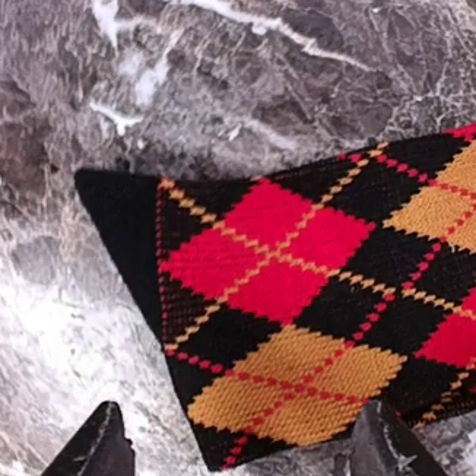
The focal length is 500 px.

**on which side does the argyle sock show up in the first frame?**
right

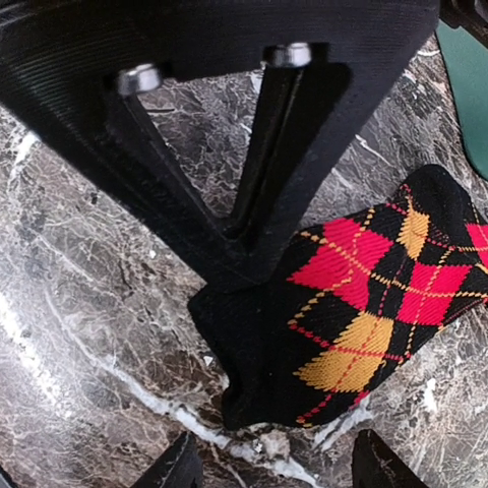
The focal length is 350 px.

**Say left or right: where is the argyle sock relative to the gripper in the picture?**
right

